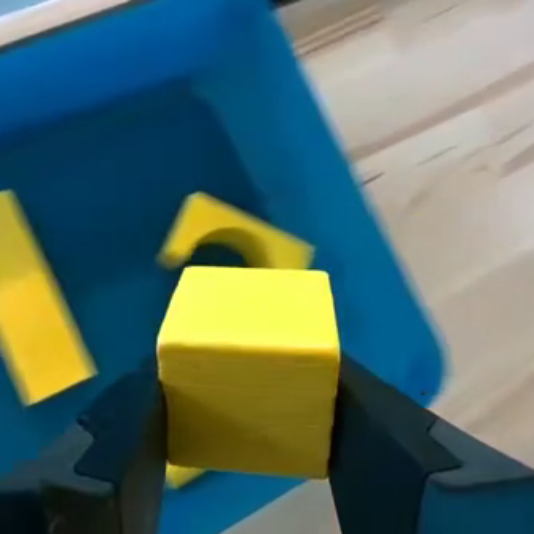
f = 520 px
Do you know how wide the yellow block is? About 0.03 meters.
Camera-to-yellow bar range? Around 0.22 meters.
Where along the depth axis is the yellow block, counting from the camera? 0.09 meters or so.
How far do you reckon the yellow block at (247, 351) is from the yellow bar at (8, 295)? ~0.16 meters
